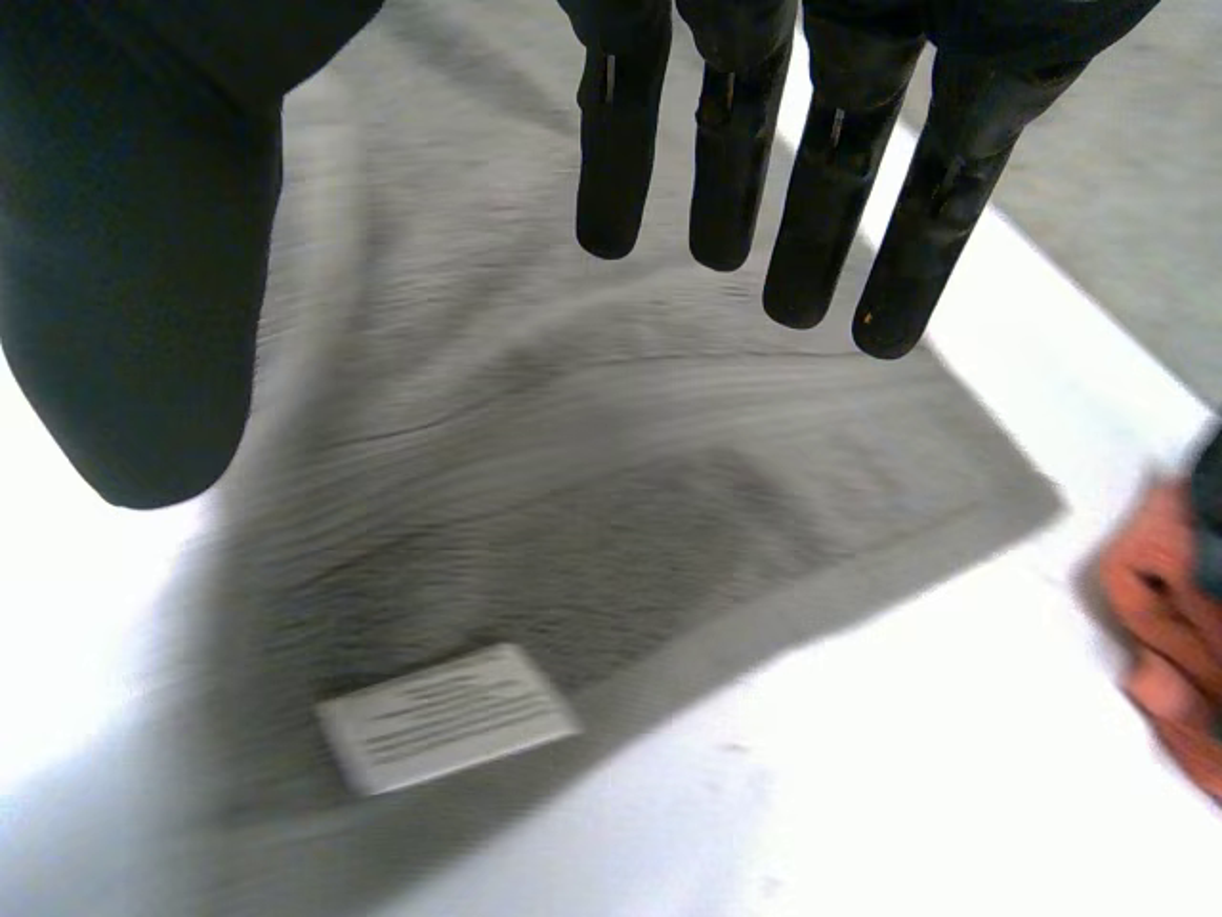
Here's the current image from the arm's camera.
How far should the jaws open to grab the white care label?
2.4 centimetres

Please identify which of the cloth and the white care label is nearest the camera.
the white care label

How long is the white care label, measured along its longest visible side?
5.3 centimetres

